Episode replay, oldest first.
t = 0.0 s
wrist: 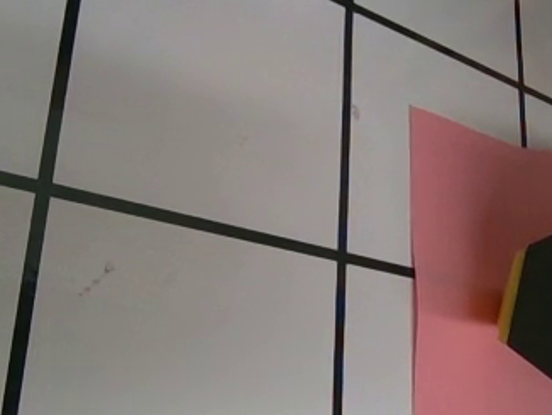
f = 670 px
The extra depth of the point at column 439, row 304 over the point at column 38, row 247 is 7.2 cm.
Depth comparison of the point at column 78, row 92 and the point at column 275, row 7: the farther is the point at column 275, row 7.
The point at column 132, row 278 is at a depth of 18.7 cm.
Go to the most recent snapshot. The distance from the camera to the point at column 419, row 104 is 26.9 cm.
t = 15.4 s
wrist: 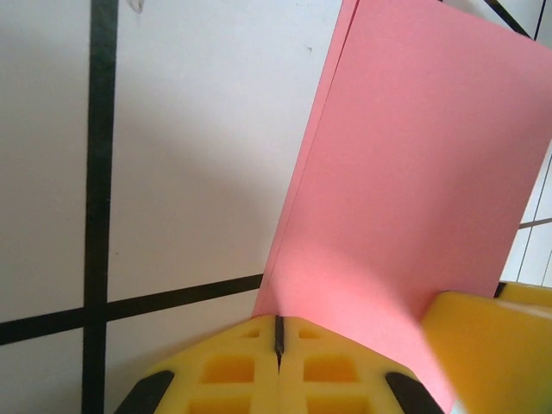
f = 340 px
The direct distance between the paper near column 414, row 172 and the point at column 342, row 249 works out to 3.3 cm.
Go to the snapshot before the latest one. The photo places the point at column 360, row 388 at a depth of 21.8 cm.
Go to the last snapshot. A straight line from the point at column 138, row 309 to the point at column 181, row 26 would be 5.4 cm long.
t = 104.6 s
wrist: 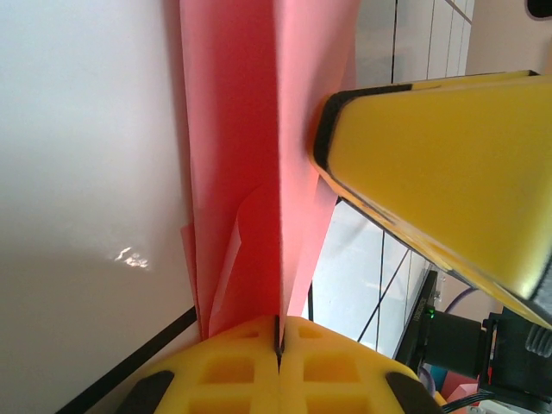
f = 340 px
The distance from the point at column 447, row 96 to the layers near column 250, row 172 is 3.8 cm.
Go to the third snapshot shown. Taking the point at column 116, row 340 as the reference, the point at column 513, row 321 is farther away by 28.4 cm.
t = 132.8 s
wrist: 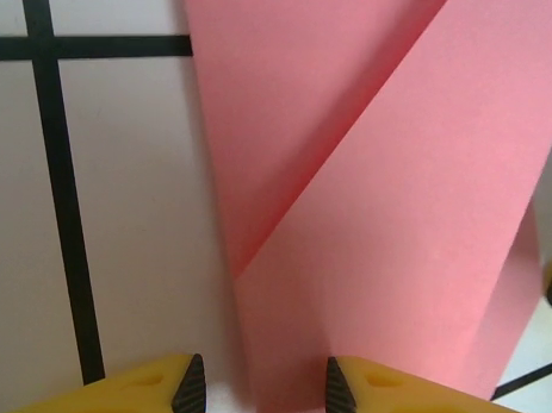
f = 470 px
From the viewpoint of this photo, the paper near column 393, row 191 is 10.2 cm away.
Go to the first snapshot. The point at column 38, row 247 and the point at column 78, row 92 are 4.7 cm apart.
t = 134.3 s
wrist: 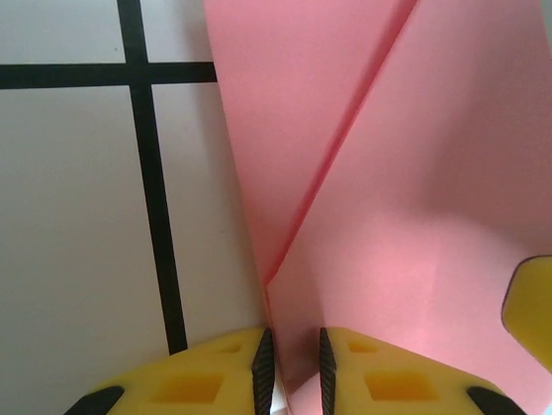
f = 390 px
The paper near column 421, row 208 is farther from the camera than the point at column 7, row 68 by 3.2 cm.
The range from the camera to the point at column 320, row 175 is 8.8 cm.
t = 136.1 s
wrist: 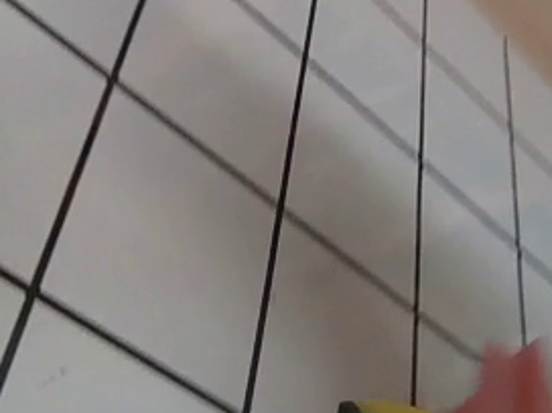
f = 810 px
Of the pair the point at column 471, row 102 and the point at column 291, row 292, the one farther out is the point at column 471, row 102.
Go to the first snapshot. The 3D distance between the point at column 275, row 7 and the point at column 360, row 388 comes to 13.5 cm.
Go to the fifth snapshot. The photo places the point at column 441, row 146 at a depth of 9.7 cm.
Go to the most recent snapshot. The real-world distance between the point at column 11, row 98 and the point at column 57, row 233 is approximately 5.2 cm.
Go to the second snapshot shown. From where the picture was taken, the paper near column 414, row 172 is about 10.4 cm away.
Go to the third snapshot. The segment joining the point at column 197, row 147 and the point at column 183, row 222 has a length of 1.6 cm.
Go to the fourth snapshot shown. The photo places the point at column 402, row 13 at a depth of 10.4 cm.
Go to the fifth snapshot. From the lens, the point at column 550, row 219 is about 11.3 cm away.
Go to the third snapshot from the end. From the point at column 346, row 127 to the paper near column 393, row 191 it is 1.7 cm.
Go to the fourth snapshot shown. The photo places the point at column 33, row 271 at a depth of 8.0 cm.
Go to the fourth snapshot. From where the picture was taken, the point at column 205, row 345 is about 9.7 cm away.
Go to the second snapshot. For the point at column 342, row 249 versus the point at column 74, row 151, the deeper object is the point at column 342, row 249.
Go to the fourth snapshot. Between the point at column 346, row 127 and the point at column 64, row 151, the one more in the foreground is the point at column 64, row 151.
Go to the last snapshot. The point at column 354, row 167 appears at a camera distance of 42.7 cm.
